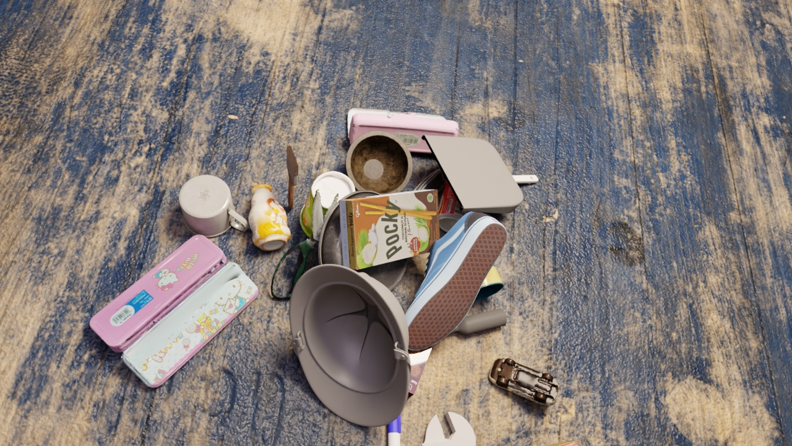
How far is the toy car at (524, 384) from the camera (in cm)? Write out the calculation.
Edge pixels: (491, 368), (558, 394)
Actual size parallel to the image plane ≈ 11.6 cm
Size in pixels = √((558 − 491)² + (394 − 368)²) = 72 px
Focal length ≈ 570 px
Distance from the camera = focal length × actual size ÷ size in pixels = 570 × 11.6 ÷ 72 = 91.8 cm
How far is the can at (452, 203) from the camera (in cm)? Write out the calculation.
Edge pixels: (448, 182), (441, 231)
Actual size parallel to the image plane ≈ 9.0 cm
Size in pixels = √((448 − 441)² + (231 − 182)²) = 49 px
Distance from the camera = focal length × actual size ÷ size in pixels = 570 × 9.0 ÷ 49 = 104.7 cm
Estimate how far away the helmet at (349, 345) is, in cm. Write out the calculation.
Edge pixels: (349, 268), (349, 422)
Actual size parallel to the image plane ≈ 22.7 cm
Size in pixels = 422 − 268 = 154 px
Distance from the camera = focal length × actual size ÷ size in pixels = 570 × 22.7 ÷ 154 = 84.0 cm
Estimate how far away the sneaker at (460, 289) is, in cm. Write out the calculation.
Edge pixels: (485, 214), (411, 351)
Actual size parallel to the image plane ≈ 24.8 cm
Size in pixels = √((485 − 411)² + (351 − 214)²) = 156 px
Distance from the camera = focal length × actual size ÷ size in pixels = 570 × 24.8 ÷ 156 = 90.6 cm
